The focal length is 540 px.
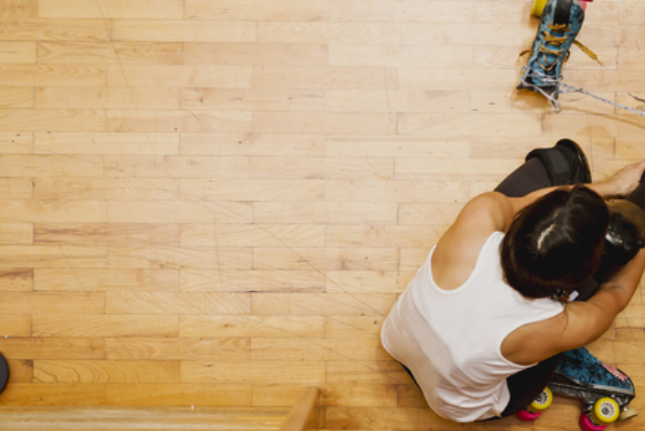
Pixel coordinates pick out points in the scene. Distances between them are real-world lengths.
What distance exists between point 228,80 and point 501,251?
4.69 ft

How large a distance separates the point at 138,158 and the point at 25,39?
70 centimetres

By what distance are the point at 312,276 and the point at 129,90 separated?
1.10 meters

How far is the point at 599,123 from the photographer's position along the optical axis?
2212 mm

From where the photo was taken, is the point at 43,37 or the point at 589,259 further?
the point at 43,37

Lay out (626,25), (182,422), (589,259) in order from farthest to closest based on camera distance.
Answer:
(626,25) > (182,422) > (589,259)

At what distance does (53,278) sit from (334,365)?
1237 mm

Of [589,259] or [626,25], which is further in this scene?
[626,25]

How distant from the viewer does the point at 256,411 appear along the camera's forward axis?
80.9 inches

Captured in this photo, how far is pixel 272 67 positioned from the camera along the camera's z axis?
234 cm

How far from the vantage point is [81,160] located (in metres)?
2.40

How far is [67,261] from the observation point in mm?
2388

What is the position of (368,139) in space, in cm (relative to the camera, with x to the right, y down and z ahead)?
(20, -32, 229)

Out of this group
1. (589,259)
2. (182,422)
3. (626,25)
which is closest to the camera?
(589,259)

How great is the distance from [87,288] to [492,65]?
194cm

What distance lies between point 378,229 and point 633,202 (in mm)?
984

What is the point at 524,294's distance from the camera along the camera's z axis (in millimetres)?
1410

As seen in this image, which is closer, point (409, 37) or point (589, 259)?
point (589, 259)

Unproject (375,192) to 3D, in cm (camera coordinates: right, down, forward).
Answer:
(23, -9, 227)

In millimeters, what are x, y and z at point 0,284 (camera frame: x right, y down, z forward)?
(-1347, 293, 2410)

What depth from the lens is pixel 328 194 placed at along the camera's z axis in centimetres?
229

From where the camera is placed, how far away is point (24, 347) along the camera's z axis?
2381 mm

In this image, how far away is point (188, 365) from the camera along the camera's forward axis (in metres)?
2.31
